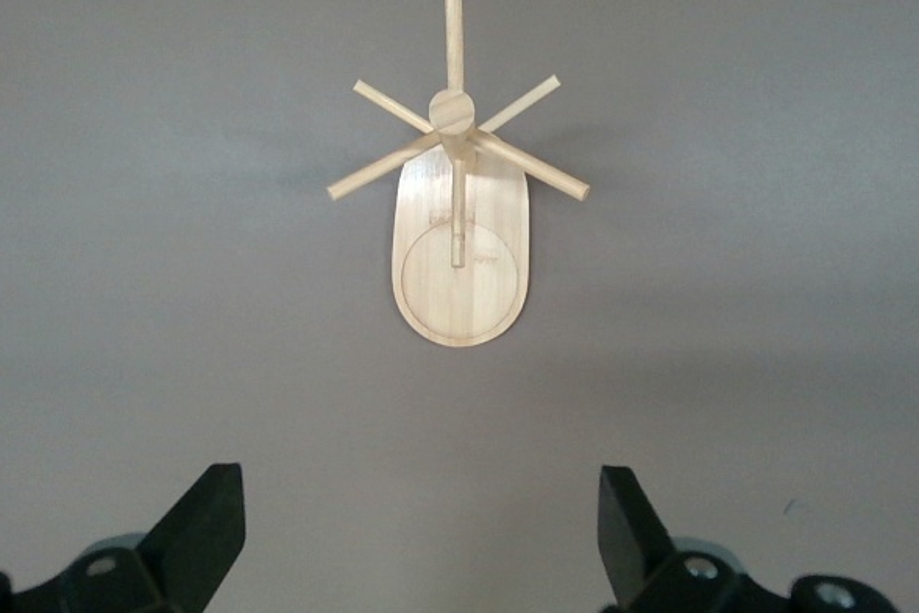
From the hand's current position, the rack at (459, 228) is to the right.
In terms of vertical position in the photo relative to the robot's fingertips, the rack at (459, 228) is further up.
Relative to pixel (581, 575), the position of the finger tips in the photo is higher.
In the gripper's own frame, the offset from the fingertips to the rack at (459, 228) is 1.0 cm to the right, 6.9 cm up and 41.5 cm forward.
